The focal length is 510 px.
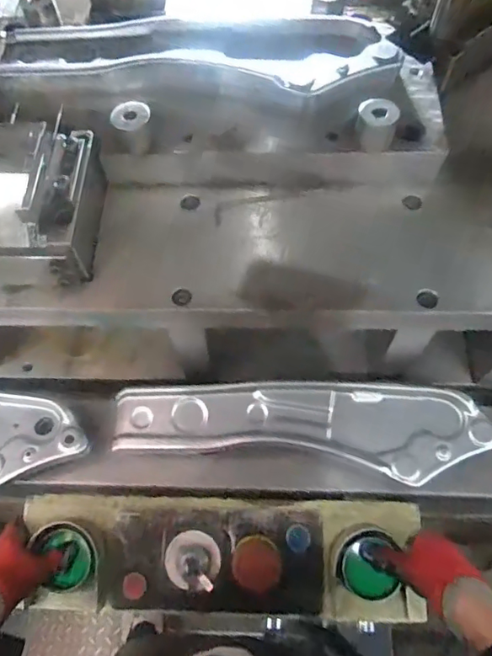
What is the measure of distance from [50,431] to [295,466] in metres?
0.317

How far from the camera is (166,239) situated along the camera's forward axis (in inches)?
21.58

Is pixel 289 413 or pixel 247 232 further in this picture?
pixel 289 413

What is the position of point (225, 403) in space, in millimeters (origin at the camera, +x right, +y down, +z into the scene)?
(-25, 92, 626)

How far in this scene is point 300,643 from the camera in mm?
647

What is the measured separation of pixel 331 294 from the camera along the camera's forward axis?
0.505 meters

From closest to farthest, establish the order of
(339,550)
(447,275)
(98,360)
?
(447,275) → (339,550) → (98,360)

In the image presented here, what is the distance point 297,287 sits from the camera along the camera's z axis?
506 mm

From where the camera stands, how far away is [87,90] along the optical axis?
1.827 feet

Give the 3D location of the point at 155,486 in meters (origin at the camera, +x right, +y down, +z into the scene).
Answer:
(-0.116, 0.203, 0.657)

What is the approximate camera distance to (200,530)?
0.647 metres

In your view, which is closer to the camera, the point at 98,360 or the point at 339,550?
the point at 339,550

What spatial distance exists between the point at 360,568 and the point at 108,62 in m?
0.646

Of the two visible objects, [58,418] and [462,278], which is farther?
[58,418]

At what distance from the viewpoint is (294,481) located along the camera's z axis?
66.2 centimetres

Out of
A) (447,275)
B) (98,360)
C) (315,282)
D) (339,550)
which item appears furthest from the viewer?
(98,360)

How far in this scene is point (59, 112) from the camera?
54.8 cm

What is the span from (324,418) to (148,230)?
0.302 meters

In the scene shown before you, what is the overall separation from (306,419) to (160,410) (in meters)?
0.177

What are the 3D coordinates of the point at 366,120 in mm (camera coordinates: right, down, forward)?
(119, -205, 512)

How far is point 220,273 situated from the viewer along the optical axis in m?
0.525

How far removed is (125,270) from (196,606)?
407mm

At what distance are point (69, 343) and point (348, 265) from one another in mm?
378
